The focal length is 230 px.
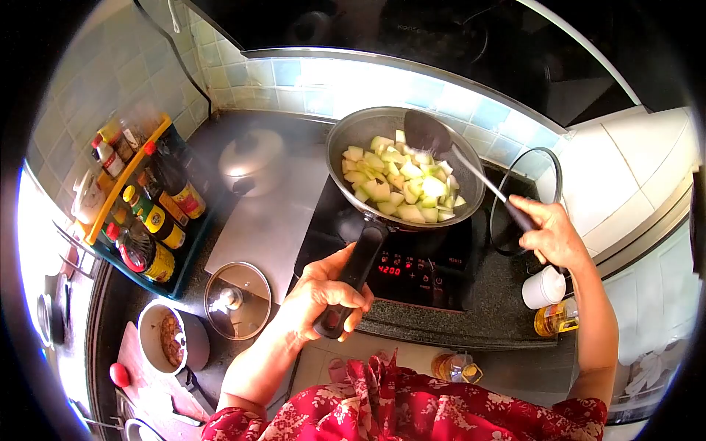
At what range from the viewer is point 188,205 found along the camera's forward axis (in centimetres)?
47.9

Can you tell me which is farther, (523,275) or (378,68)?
(523,275)

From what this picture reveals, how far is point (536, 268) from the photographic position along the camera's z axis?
0.519 meters

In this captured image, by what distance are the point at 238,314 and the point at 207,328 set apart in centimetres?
10.3

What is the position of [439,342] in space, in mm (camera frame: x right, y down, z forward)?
(181, 288, 466)

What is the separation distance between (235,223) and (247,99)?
0.459m

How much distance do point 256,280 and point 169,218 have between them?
0.287 meters

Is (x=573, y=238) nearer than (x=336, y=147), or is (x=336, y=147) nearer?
(x=573, y=238)

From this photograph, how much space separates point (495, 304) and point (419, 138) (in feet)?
1.542

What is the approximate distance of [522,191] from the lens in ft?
2.142

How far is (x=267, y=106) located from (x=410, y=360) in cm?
144.6

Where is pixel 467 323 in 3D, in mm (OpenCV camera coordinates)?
(257, 252, 481)

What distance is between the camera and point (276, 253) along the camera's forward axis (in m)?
0.510

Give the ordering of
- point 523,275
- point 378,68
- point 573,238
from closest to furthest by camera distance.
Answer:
point 573,238 → point 378,68 → point 523,275

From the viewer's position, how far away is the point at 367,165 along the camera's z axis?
17.48 inches

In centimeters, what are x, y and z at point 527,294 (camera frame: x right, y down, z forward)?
(47.7, 21.0, 51.1)

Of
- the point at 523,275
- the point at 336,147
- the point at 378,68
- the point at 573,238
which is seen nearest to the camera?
the point at 573,238

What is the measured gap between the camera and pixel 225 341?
0.410 meters

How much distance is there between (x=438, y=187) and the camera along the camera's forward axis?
0.412 m

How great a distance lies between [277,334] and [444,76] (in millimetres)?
612

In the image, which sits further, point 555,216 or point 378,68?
point 378,68

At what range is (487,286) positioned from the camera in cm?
53.9

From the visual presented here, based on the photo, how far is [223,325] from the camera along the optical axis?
1.418 feet
